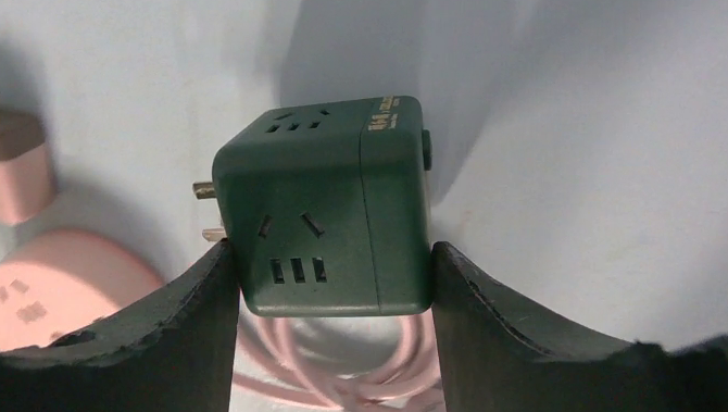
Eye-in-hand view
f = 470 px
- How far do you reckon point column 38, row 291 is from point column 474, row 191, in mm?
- About 199 mm
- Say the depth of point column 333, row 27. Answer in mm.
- About 159 mm
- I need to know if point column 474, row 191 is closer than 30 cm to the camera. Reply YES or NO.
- YES
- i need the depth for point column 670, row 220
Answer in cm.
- About 17.3 cm
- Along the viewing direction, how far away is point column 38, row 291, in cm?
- About 20.7 cm
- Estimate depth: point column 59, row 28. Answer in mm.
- About 175 mm
